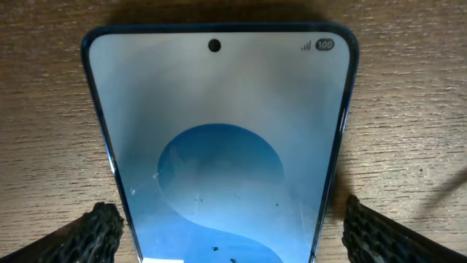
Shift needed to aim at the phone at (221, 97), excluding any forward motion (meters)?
0.003 m to the left; 0.051 m up.
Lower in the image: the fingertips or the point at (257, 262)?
The point at (257, 262).
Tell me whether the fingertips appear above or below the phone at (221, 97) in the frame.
Below.
